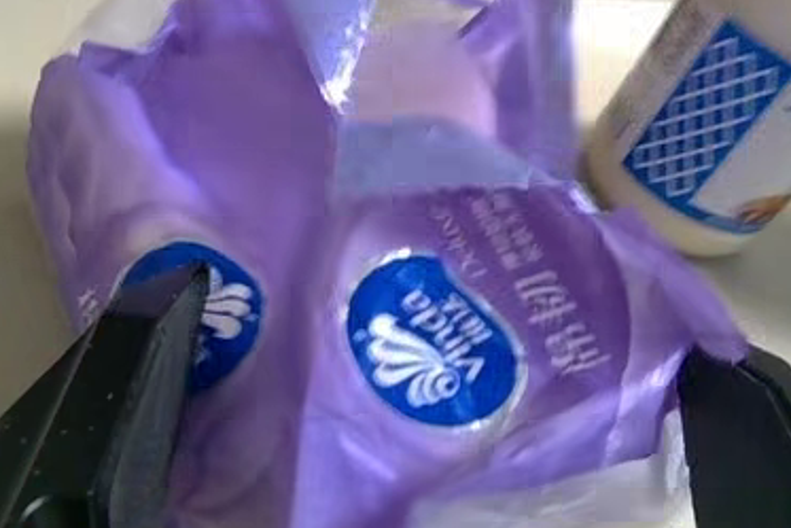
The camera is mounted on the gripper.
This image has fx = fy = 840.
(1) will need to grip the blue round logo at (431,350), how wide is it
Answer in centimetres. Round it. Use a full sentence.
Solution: A grasp on the blue round logo at (431,350) requires a jaw opening of about 2 centimetres.
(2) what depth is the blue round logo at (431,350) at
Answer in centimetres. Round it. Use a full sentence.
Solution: The blue round logo at (431,350) is at a depth of 10 centimetres.
